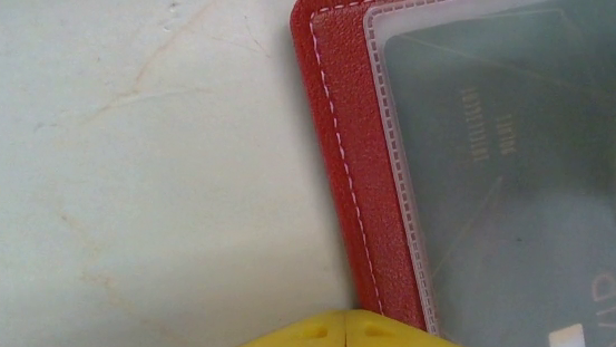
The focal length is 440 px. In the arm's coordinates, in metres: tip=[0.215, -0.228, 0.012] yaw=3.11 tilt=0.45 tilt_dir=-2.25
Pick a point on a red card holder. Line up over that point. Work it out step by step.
Red card holder: pixel (357, 145)
Where the gripper would land: (347, 330)
Offset right in the image ≈ 0.000 m
Offset up in the image ≈ 0.039 m
Image right, in the arm's axes = (cos(yaw), sin(yaw)) = (cos(3.11), sin(3.11)) = (-1.000, 0.032)
Image up, in the arm's axes = (-sin(yaw), cos(yaw)) = (-0.032, -1.000)
Move = offset right × image right + offset up × image up = 0.000 × (-1.000, 0.032) + 0.039 × (-0.032, -1.000) = (-0.001, -0.039) m
Goal = tip + move = (0.215, -0.228) + (-0.001, -0.039) = (0.214, -0.267) m
Distance to move = √((-0.001)² + (-0.039)²) = 0.039 m
Lined up already (within 0.02 m)? 0.039 ≥ 0.02, so no
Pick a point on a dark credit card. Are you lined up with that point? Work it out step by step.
Dark credit card: pixel (518, 179)
Where the gripper would land: (347, 330)
Offset right in the image ≈ 0.035 m
Offset up in the image ≈ 0.031 m
Image right, in the arm's axes = (cos(yaw), sin(yaw)) = (cos(3.11), sin(3.11)) = (-1.000, 0.032)
Image up, in the arm's axes = (-sin(yaw), cos(yaw)) = (-0.032, -1.000)
Move = offset right × image right + offset up × image up = 0.035 × (-1.000, 0.032) + 0.031 × (-0.032, -1.000) = (-0.036, -0.030) m
Goal = tip + move = (0.215, -0.228) + (-0.036, -0.030) = (0.179, -0.258) m
Distance to move = √((-0.036)² + (-0.030)²) = 0.047 m
Lined up (within 0.02 m)? 0.047 ≥ 0.02, so no
